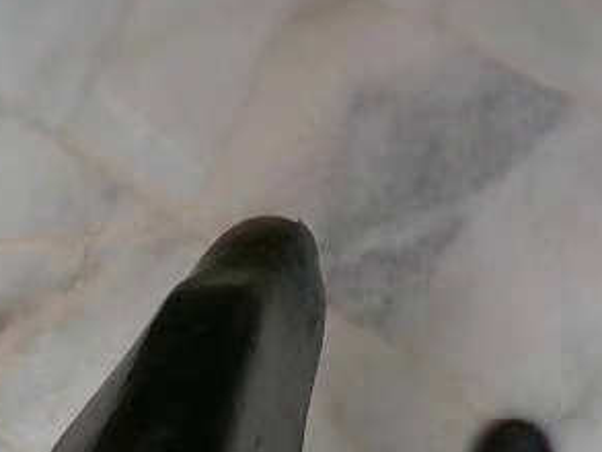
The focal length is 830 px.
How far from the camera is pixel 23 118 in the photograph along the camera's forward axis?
31.24 inches

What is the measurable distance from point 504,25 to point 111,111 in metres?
0.353

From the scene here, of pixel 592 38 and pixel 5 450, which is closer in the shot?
pixel 592 38

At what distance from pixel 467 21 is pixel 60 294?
41.5cm

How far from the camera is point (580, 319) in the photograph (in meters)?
0.611

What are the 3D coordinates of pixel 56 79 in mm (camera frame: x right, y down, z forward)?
(-219, -134, 791)

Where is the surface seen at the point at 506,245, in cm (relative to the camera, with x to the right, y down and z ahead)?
(16.1, 1.6, 63.6)

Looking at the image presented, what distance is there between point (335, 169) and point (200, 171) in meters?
0.119

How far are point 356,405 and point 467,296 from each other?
122 mm

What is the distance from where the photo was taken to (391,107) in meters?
0.681

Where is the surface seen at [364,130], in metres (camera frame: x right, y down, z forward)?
(0.054, -0.079, 0.685)

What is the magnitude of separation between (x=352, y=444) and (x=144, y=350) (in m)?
0.605

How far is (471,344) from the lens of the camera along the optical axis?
63.5 centimetres

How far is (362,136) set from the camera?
26.97 inches

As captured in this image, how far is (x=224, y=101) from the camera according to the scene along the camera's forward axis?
729mm

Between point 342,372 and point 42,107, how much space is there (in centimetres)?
36.9

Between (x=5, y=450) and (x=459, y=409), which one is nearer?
(x=459, y=409)

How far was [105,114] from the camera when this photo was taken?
30.14 inches

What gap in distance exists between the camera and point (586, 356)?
60.6 centimetres

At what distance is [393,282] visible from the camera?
0.660 m
